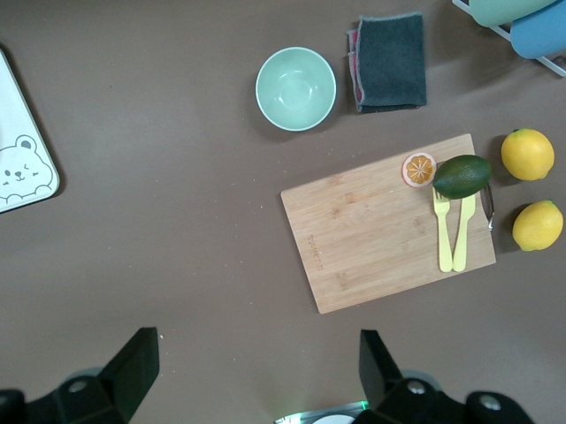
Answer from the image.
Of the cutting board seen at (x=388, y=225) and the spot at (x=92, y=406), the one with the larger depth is the cutting board seen at (x=388, y=225).
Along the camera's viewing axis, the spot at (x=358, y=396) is 0.68 m out.
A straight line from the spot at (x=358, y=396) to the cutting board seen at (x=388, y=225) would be 0.36 m long.
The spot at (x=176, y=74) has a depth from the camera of 0.56 m.
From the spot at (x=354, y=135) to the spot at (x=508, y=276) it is 0.39 m.
